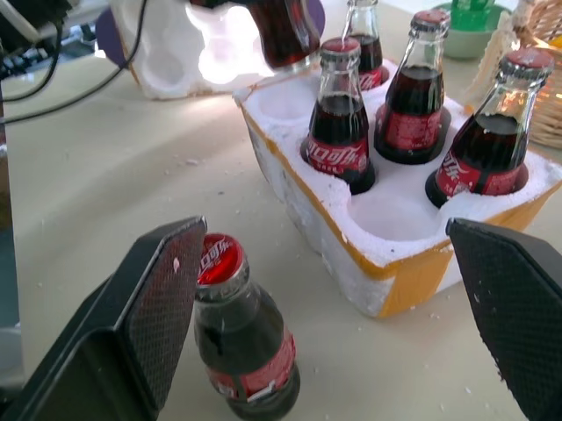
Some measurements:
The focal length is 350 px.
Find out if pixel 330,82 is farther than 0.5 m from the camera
Nope
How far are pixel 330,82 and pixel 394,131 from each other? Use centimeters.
About 8.4 cm
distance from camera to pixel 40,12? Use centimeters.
About 27.0 cm
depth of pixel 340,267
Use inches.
About 10.8 in
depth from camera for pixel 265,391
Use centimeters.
About 19.5 cm
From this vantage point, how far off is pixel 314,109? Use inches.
About 10.6 in
